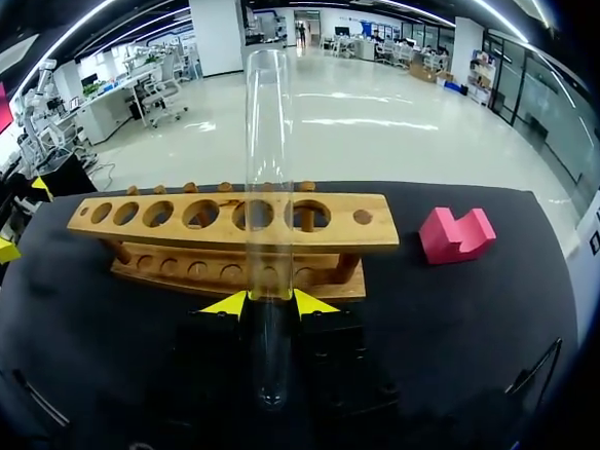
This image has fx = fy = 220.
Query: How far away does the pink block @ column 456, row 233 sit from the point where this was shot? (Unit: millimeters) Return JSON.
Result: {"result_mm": 161}
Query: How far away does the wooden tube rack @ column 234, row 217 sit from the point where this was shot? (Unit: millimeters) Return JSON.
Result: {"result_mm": 111}
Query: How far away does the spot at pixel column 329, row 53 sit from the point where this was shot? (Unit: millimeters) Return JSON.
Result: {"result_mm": 4515}
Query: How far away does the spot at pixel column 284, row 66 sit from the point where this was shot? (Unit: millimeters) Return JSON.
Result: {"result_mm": 86}
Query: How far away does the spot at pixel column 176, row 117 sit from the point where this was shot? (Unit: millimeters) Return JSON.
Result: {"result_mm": 2255}
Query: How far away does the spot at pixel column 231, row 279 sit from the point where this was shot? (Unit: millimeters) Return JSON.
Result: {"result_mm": 162}
